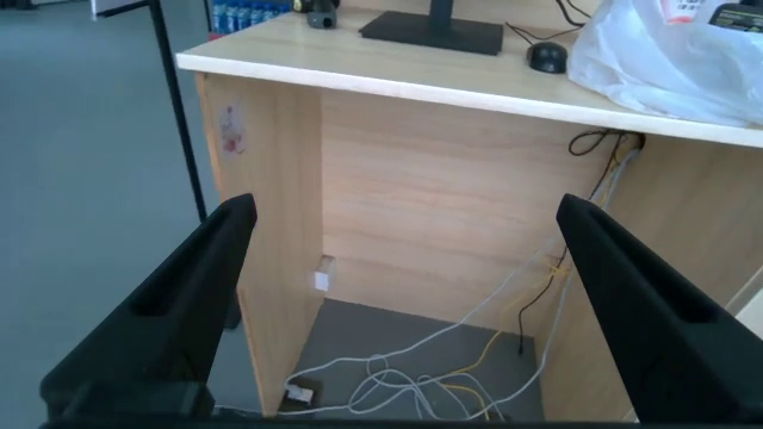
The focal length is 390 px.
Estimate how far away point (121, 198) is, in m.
1.841
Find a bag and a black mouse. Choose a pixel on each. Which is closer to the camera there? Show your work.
Bag: pixel (674, 69), depth: about 39.3 cm
Black mouse: pixel (546, 53), depth: about 52.6 cm
Compare the depths: 39.3 < 52.6
Closer to the camera: bag
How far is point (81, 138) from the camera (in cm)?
214.5
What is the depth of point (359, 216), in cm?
111.6
